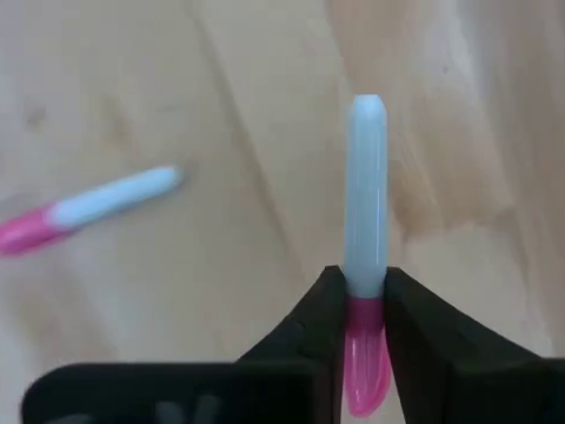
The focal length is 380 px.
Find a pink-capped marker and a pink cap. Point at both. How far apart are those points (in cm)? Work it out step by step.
Pink-capped marker: pixel (48, 223), depth ≈ 15.2 cm
Pink cap: pixel (27, 231), depth ≈ 15.2 cm
Offset across the image ≈ 1.0 cm
Depth offset = 15.2 - 15.2 = 0.0 cm
Straight-line distance = √(offset across the image² + depth offset²) = √(1.0² + 0.0²) = 1.0 cm
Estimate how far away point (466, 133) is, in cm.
14.2
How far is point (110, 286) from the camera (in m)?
0.163
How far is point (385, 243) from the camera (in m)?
0.098
